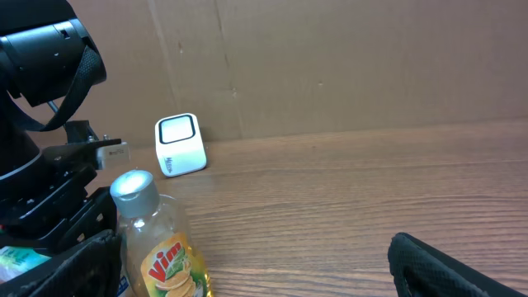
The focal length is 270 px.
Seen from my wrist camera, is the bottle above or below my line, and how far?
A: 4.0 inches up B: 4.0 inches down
B
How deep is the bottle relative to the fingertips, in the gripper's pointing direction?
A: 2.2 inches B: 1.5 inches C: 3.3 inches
C
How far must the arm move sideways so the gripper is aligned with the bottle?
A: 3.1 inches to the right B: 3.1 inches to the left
B
